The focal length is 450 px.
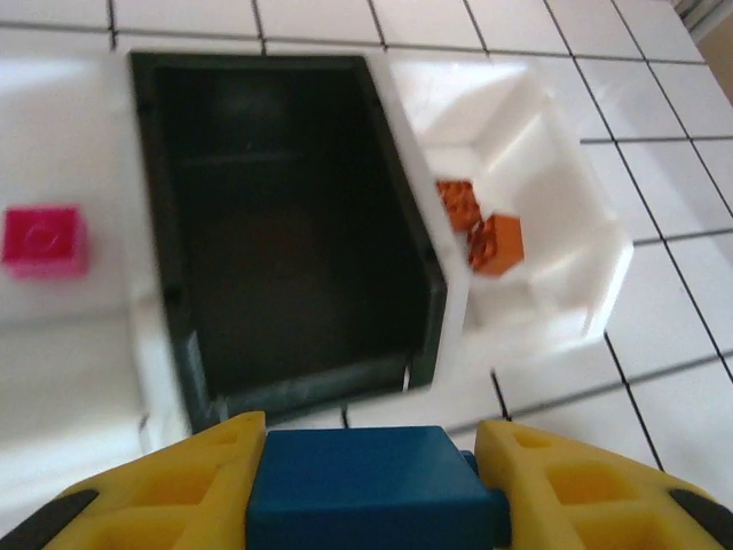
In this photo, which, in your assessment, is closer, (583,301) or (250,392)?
(250,392)

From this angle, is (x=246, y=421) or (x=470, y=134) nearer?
(x=246, y=421)

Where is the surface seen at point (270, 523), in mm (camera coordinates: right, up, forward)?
(-14, -36, 67)

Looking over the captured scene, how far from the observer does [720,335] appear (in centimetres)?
35.3

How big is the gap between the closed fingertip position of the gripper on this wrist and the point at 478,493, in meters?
0.027

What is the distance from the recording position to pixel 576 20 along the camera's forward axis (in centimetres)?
46.4

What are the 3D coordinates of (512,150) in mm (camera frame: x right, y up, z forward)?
(103, 88, 314)

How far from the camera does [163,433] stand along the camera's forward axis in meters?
0.184

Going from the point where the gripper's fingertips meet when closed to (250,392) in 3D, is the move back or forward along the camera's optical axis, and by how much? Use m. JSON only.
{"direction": "forward", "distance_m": 0.103}

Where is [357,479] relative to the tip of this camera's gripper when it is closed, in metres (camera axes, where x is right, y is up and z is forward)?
(-0.003, 0.000, -0.017)

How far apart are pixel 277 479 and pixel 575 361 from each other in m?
0.280

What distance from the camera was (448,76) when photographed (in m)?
0.271

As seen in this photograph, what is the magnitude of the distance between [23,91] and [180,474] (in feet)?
0.697

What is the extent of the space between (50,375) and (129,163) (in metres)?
0.113

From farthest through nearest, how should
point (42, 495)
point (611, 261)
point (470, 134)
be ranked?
point (470, 134)
point (611, 261)
point (42, 495)

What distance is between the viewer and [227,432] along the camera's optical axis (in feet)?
0.275

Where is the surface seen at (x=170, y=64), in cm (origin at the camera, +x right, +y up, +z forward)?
(-9.1, 10.0, 21.0)

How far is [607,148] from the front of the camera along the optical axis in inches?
15.76

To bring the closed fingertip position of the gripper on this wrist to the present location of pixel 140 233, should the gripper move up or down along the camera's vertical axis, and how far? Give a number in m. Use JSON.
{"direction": "up", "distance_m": 0.052}

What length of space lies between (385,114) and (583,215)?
0.133 m

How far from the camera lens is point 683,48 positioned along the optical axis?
1.647ft

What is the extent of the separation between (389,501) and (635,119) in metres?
0.476

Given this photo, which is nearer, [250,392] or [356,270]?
[250,392]

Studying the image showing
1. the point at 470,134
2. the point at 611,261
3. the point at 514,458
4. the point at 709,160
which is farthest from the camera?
the point at 709,160

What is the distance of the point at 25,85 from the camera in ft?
0.650

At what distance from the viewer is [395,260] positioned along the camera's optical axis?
231mm

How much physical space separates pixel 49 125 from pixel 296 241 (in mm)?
137
